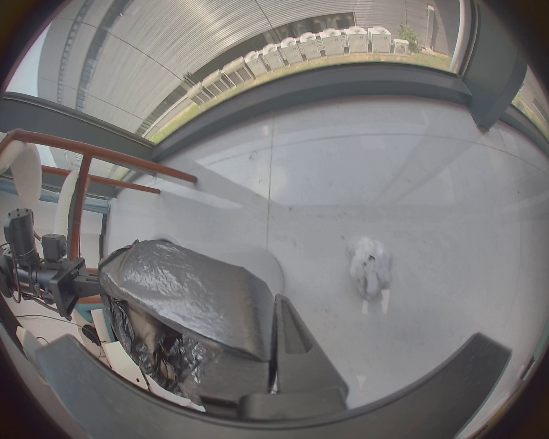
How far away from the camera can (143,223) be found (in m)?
0.69

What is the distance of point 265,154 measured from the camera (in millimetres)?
394

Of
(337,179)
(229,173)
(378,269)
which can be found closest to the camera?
(378,269)

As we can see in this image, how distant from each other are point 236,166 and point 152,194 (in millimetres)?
603

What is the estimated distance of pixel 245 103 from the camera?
39.8cm

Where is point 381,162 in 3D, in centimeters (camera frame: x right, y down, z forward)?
(24.0, -12.6, 26.9)

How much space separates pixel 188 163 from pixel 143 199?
493 mm

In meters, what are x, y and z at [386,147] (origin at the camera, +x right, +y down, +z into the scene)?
(0.259, -0.164, 0.266)

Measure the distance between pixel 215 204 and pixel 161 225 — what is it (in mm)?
375

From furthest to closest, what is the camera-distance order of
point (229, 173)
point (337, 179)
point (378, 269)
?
point (229, 173) → point (337, 179) → point (378, 269)

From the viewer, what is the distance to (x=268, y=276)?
342 millimetres

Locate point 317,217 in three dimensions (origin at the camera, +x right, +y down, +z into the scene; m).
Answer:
(0.098, -0.005, 0.316)

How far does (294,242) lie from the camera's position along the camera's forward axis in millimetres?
330

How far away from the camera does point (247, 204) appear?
39.7cm

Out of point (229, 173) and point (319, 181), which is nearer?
point (319, 181)

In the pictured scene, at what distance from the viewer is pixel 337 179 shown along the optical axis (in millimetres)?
307

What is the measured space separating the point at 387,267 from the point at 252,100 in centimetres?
56.2

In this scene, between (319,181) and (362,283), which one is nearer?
(362,283)

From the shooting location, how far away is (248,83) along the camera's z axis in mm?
377

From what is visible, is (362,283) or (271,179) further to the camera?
(271,179)

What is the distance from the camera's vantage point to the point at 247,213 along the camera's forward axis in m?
0.39

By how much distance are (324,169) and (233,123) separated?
0.37m

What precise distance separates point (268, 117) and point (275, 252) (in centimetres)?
40.2
